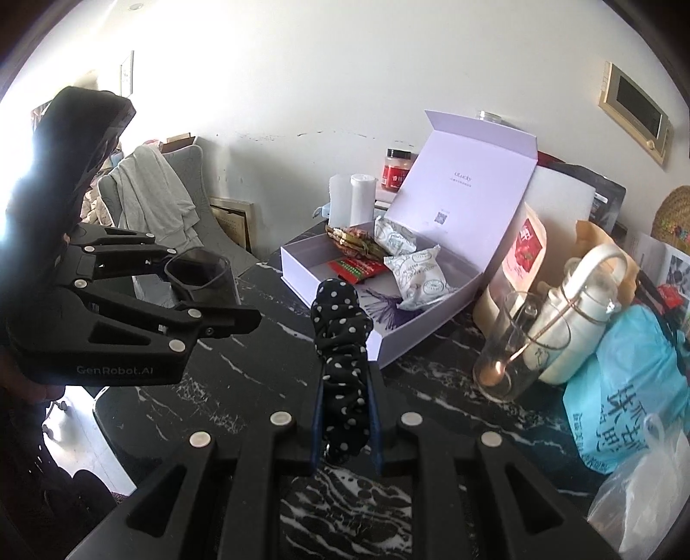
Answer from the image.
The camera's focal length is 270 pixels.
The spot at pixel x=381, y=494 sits 19.1 cm from the camera.
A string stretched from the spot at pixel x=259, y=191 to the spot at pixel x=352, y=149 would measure 42.7 cm.
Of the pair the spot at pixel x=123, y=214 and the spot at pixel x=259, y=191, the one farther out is the spot at pixel x=259, y=191.
